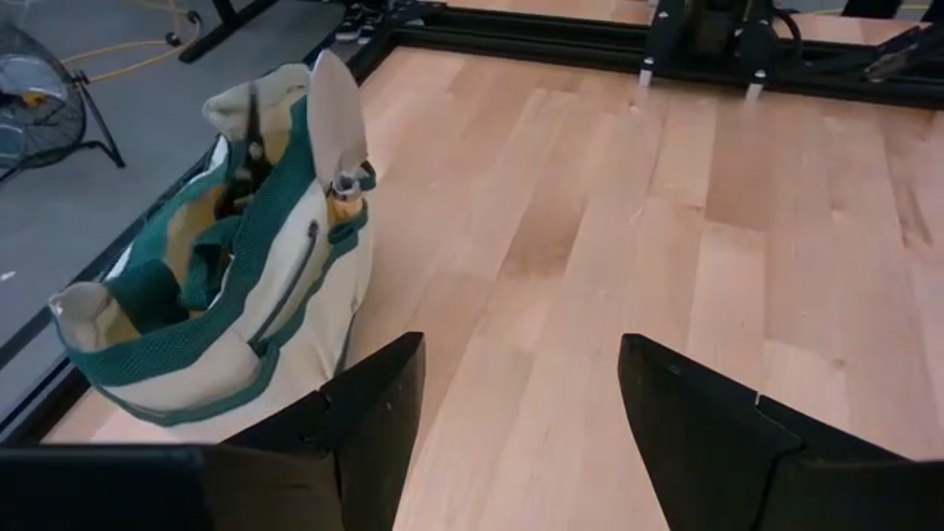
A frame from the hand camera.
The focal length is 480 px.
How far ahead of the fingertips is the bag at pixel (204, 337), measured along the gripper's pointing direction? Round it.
~7 centimetres
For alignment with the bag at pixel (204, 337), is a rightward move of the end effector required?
Nope
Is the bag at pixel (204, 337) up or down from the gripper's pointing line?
Down
